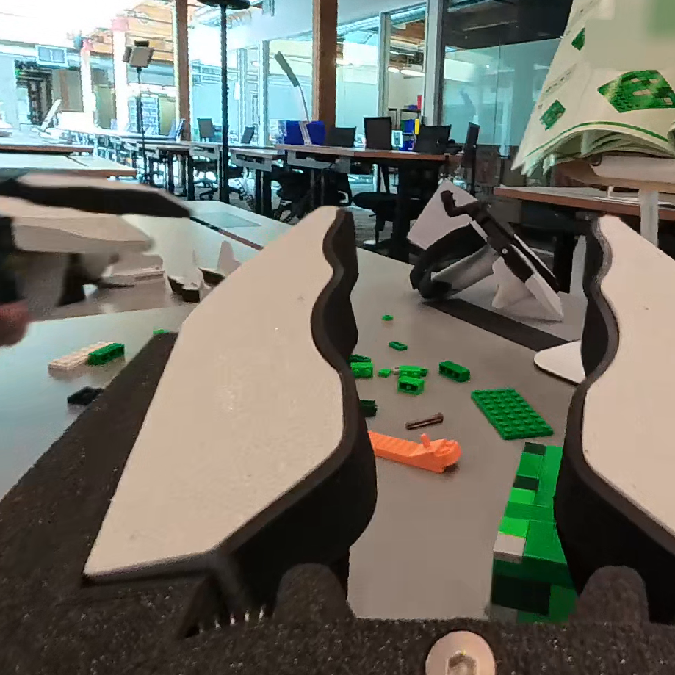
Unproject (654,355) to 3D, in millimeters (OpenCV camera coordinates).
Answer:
(47, 3, 80)

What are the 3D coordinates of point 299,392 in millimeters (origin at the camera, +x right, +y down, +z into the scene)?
(-4, 7, 85)

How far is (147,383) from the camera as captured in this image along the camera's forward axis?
9.1 centimetres

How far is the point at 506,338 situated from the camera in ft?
1.71

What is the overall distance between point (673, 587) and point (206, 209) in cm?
163.6

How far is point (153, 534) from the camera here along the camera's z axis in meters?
0.07

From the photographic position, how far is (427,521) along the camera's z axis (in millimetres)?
283

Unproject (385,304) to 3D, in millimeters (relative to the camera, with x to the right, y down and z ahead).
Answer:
(57, -37, 633)

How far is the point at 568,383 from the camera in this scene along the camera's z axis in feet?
1.40

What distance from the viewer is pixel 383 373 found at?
445 mm

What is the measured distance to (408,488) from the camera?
0.31 metres

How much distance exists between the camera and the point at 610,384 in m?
0.08

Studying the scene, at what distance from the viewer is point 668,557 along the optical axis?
0.06 meters
